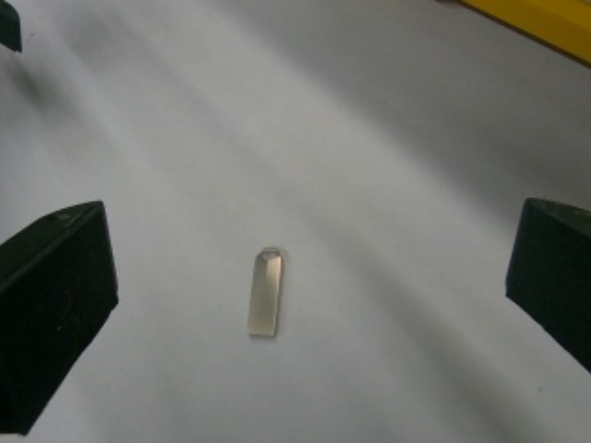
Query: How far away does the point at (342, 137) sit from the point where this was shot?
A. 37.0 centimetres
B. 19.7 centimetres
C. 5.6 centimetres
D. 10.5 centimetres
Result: B. 19.7 centimetres
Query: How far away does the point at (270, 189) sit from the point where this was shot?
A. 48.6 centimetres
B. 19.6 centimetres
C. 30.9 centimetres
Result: B. 19.6 centimetres
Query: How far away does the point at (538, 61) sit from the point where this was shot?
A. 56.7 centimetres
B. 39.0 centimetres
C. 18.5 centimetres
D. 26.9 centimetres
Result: C. 18.5 centimetres
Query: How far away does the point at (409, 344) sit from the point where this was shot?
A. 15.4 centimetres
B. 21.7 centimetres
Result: A. 15.4 centimetres
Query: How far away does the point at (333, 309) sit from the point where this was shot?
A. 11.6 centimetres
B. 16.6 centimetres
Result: B. 16.6 centimetres
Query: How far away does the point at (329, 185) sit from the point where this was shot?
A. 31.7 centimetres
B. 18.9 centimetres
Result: B. 18.9 centimetres
